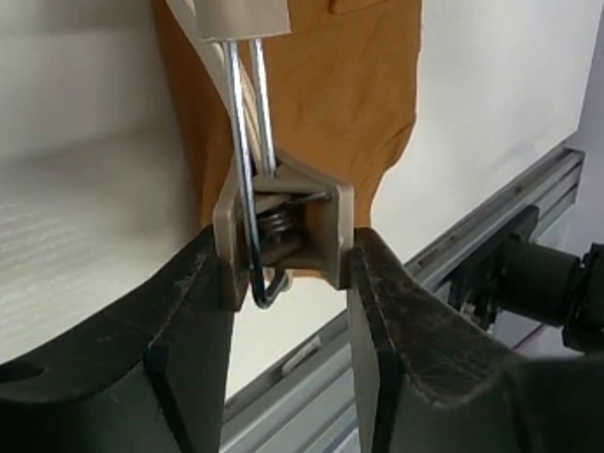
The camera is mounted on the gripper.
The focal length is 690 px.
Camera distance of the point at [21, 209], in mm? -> 172 millimeters.
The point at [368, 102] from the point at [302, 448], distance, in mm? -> 178 millimeters.
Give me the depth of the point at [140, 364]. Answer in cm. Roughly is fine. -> 8 centimeters.
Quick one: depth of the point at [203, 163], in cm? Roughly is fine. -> 22 centimeters.
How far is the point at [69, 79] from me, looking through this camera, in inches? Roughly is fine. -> 7 inches.
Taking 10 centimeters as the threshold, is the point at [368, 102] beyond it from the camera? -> Yes.
